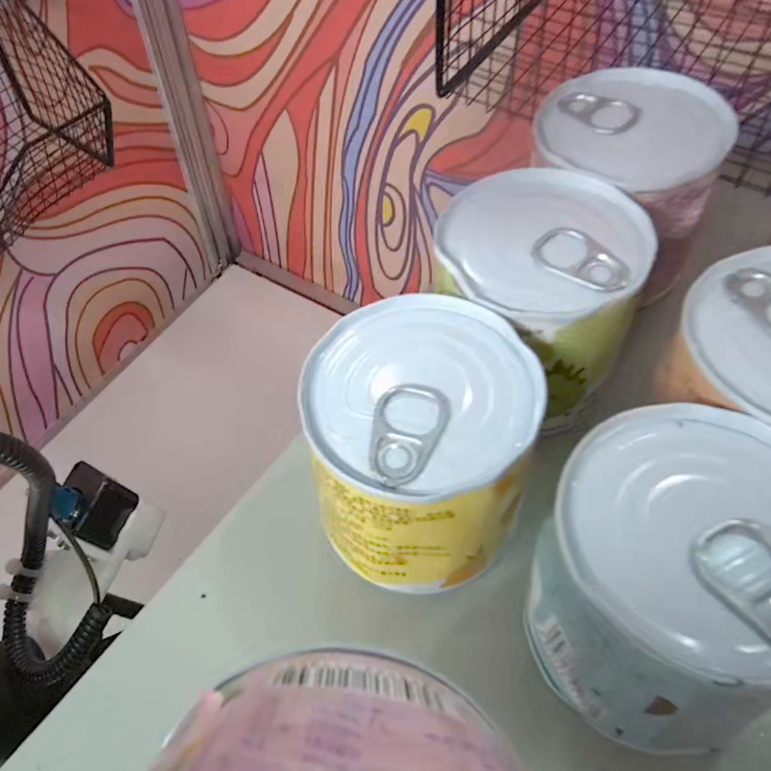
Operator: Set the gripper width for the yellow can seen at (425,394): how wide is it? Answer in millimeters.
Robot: Looks like 70 mm.
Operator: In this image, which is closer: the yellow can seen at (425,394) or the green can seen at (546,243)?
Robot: Should be the yellow can.
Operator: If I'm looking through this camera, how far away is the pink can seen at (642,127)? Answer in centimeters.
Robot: 25.6 cm from the camera.
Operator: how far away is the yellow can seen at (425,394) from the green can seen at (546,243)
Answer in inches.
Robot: It comes to 3.1 in.
